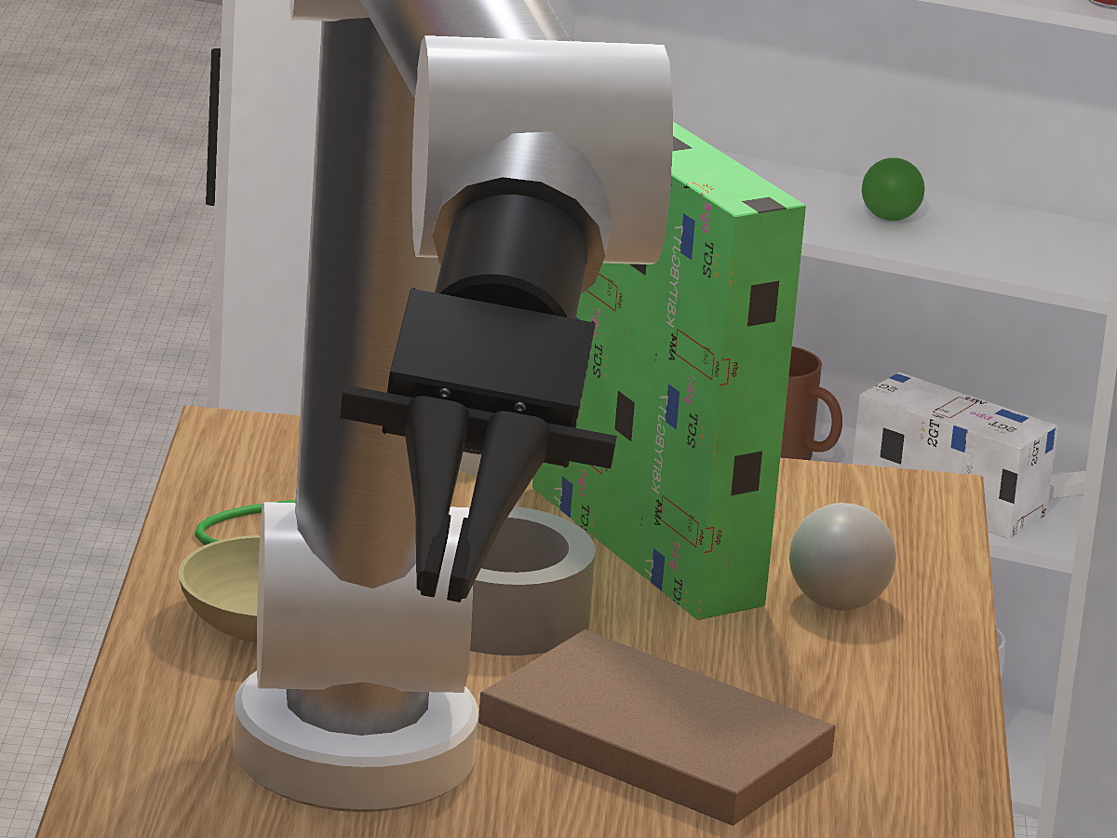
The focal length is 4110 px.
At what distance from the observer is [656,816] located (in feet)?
7.60

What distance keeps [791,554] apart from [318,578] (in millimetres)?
401

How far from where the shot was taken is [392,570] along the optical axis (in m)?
2.26

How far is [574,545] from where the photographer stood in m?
2.51

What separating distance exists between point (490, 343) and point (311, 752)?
504 millimetres

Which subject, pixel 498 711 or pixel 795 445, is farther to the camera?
pixel 795 445

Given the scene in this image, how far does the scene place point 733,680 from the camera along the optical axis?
247.1 cm

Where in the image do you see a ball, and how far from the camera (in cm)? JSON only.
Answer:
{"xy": [842, 556], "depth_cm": 252.6}

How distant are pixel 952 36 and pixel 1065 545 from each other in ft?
1.54

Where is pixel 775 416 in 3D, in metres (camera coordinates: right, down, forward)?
(0.133, -0.001, 2.505)

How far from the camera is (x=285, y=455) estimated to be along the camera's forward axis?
8.906 feet

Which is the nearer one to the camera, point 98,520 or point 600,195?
point 600,195

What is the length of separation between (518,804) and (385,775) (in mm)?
82

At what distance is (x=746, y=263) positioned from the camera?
2446 millimetres

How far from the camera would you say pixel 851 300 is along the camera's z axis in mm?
3845

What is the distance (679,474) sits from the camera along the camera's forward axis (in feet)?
8.30

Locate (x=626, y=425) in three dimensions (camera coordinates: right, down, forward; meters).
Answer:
(0.043, 0.004, 2.575)

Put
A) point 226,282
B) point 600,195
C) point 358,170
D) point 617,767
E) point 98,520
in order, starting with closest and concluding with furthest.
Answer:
point 600,195
point 358,170
point 617,767
point 226,282
point 98,520
